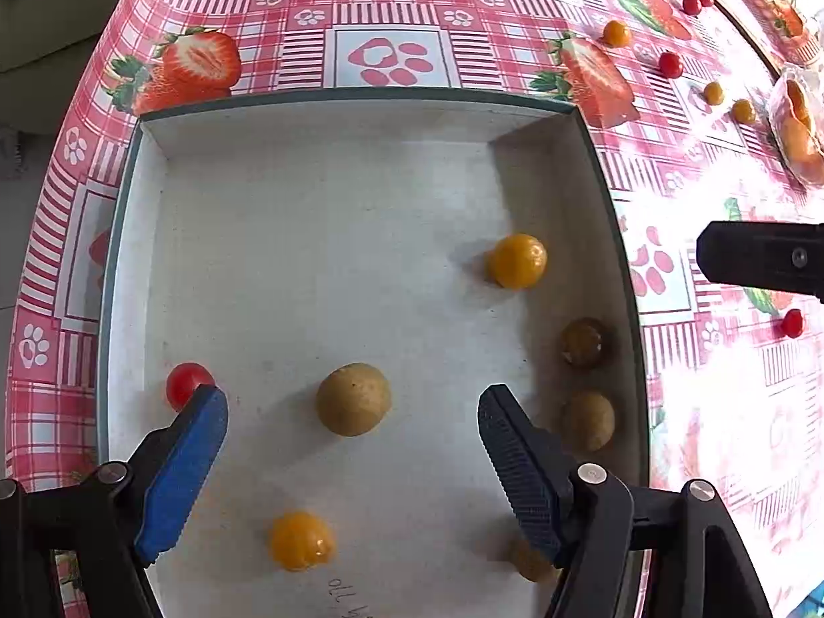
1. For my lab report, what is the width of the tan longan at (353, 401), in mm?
28 millimetres.
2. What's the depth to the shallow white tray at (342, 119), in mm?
179 millimetres.
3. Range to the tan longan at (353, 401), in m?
0.138 metres.
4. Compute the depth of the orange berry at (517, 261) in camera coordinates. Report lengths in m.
0.156 metres.
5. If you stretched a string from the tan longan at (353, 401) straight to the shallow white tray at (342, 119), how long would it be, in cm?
12.2 centimetres.
